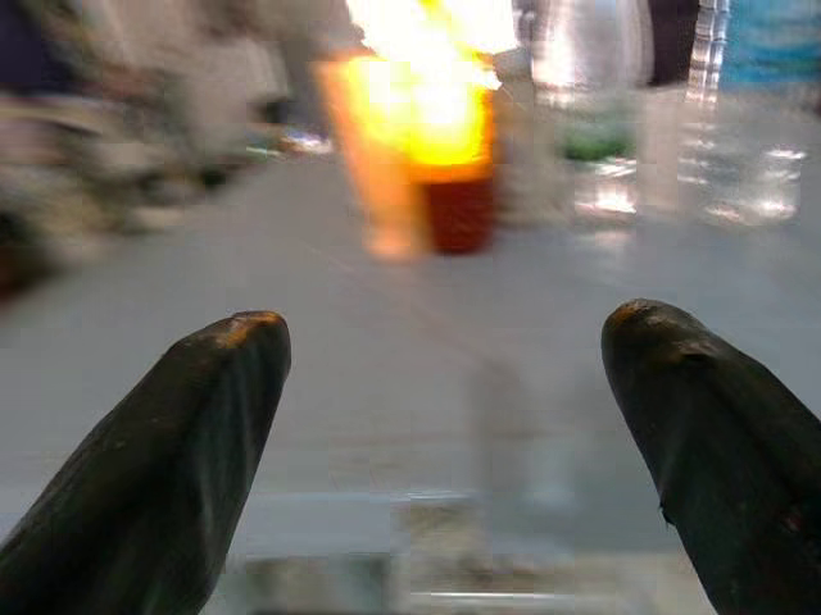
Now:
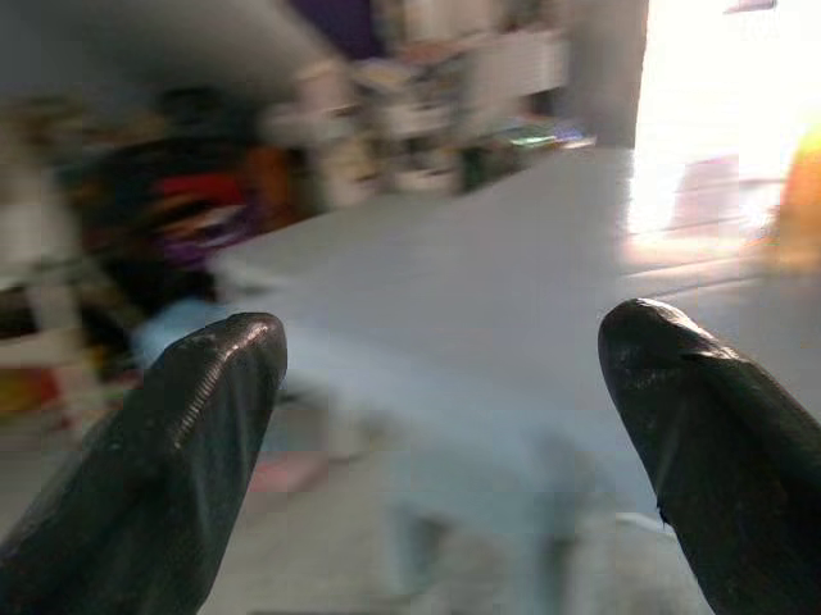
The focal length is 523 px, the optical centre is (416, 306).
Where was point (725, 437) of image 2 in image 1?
on the gripper
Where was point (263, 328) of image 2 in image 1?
on the gripper
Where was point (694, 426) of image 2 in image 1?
on the gripper
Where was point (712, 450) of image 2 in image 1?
on the gripper
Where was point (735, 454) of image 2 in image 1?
on the gripper
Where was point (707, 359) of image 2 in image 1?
on the gripper
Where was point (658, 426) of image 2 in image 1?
on the gripper
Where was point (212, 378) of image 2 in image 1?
on the gripper
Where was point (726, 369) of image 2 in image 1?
on the gripper
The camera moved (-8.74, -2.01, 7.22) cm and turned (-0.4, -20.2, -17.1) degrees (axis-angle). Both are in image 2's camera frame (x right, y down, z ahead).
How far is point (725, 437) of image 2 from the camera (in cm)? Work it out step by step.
In image 1: it moves with the camera, so can't triangulate
Depth by eye ≈ 6.6 cm
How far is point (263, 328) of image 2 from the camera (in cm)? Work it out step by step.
In image 1: it moves with the camera, so can't triangulate
Depth by eye ≈ 9.7 cm
